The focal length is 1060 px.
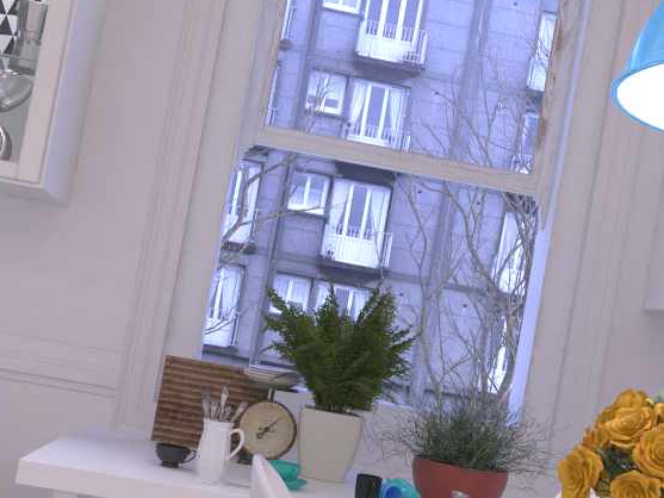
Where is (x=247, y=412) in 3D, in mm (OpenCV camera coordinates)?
(-221, 429, 2745)

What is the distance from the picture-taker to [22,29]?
2835mm

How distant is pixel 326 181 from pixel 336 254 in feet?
1.51

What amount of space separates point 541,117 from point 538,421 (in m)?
0.98

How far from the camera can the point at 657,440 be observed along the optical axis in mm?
1302

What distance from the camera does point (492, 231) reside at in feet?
21.9

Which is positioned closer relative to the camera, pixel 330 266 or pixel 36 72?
pixel 36 72

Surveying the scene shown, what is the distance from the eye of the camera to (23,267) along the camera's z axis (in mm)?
3176

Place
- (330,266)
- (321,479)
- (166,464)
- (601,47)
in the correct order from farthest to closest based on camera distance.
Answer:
(330,266), (601,47), (321,479), (166,464)

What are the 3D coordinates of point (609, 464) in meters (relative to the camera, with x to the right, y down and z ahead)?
(0.35, 0.27, 1.34)

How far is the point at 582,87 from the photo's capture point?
3.38m

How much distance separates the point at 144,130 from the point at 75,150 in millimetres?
216

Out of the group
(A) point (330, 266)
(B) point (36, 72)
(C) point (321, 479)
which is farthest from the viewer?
(A) point (330, 266)

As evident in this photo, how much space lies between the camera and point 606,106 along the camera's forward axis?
3373 millimetres

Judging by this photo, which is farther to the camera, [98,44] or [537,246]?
[537,246]

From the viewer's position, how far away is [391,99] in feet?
11.3

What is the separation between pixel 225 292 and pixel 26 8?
3811 mm

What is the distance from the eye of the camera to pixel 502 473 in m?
2.52

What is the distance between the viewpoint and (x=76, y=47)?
2.95m

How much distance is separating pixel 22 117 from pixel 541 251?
1647 mm

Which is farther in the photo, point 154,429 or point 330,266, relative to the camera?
point 330,266

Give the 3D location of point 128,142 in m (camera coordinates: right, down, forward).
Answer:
(-0.62, -0.32, 3.23)

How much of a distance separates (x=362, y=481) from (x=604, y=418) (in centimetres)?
92
